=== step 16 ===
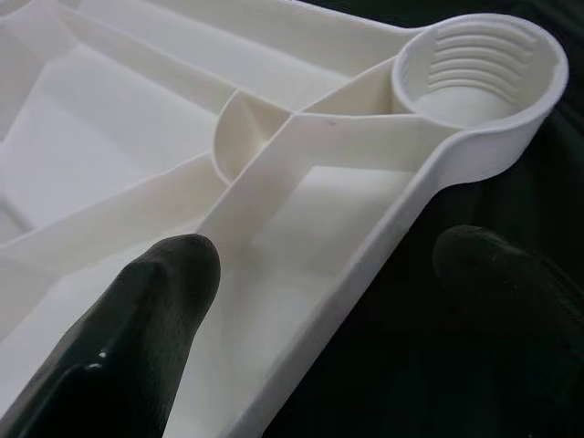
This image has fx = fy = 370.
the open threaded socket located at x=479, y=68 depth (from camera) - 14.8 centimetres.
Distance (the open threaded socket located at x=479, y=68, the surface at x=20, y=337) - 21.9 centimetres.
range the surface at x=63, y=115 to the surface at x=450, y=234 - 23.8 centimetres.
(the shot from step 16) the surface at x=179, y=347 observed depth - 7.3 centimetres.
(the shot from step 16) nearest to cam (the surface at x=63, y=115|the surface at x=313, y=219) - The surface at x=313, y=219.
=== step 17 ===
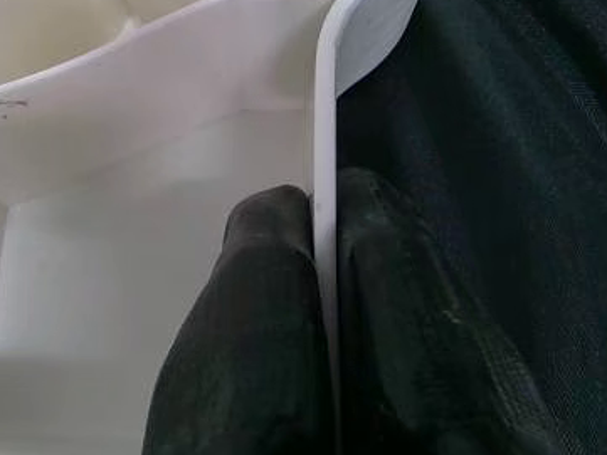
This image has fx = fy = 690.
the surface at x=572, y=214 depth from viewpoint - 13.3 centimetres.
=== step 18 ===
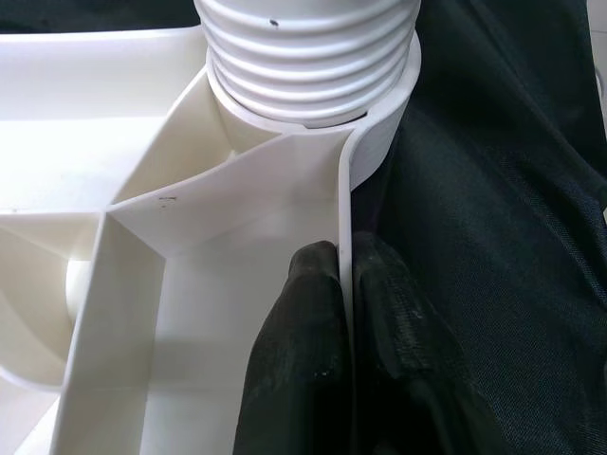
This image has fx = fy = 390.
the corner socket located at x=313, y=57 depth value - 8.6 centimetres.
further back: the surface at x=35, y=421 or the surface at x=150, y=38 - The surface at x=150, y=38.
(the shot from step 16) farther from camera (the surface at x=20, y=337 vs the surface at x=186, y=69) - The surface at x=186, y=69.
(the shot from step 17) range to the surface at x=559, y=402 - 12.5 centimetres.
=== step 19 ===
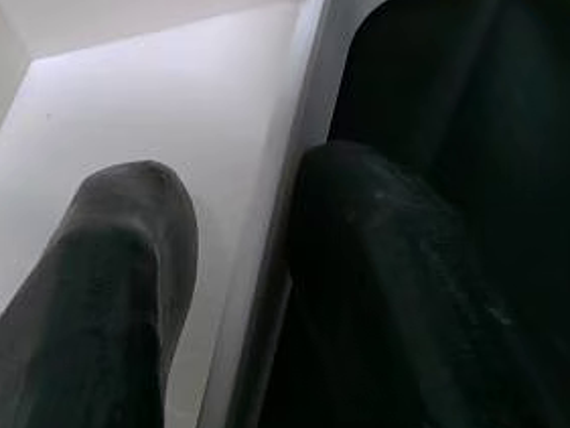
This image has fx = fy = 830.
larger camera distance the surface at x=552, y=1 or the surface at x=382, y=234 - The surface at x=552, y=1.
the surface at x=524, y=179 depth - 12.1 centimetres.
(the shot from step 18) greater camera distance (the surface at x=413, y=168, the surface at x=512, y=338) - The surface at x=413, y=168.
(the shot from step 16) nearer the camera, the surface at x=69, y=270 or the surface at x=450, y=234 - The surface at x=450, y=234.
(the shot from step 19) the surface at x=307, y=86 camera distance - 9.5 centimetres.
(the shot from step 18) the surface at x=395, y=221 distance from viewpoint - 13.5 centimetres.
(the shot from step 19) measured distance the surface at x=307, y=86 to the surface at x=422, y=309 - 3.6 centimetres.
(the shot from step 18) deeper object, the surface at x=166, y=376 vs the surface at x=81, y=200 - The surface at x=81, y=200.
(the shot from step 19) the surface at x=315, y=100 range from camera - 10.1 centimetres.
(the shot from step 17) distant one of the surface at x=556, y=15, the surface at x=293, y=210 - The surface at x=556, y=15.
